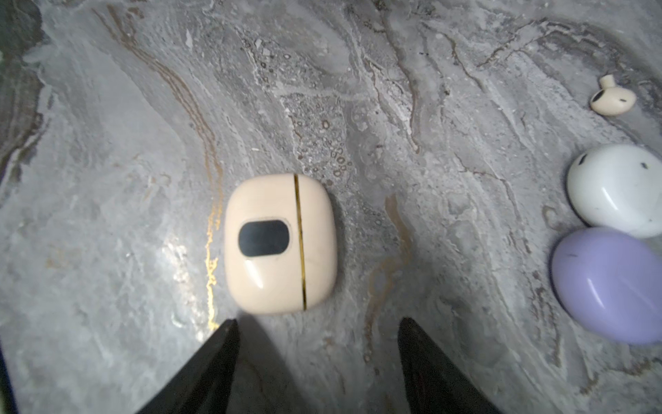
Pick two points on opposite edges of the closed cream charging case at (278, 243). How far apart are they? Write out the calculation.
True size ≈ 4.3 cm
Opposite edges: (225, 247), (335, 239)
Apparent size = √((335 − 225)² + (247 − 239)²) = 110 px
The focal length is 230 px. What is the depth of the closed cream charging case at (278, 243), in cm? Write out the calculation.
Distance from the camera = focal length × true size ÷ apparent size = 230 × 4.3 ÷ 110 = 9.0 cm
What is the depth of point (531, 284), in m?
0.12
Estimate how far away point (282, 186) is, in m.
0.10
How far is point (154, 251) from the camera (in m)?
0.10
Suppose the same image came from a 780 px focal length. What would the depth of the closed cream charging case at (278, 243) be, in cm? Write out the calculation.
Distance from the camera = focal length × true size ÷ apparent size = 780 × 4.3 ÷ 110 = 30.5 cm
